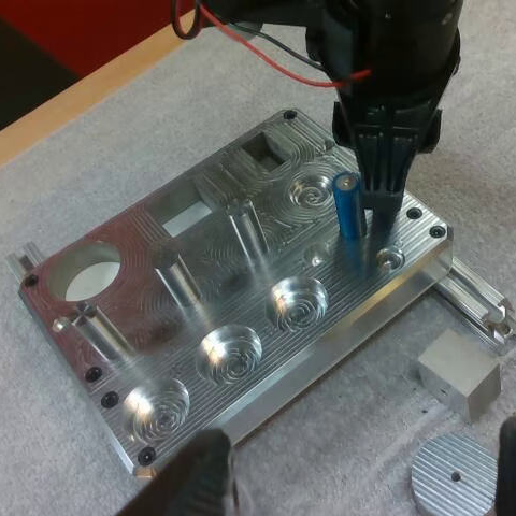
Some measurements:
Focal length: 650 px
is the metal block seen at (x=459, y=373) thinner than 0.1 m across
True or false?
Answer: True.
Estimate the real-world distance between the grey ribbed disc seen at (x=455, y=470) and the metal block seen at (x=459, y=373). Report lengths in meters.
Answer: 0.055 m.
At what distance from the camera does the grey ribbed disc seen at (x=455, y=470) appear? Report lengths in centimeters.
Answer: 36.9 cm.
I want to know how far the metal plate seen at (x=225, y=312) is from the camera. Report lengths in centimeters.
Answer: 41.4 cm.
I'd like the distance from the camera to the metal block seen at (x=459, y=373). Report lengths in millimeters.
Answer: 388 mm.
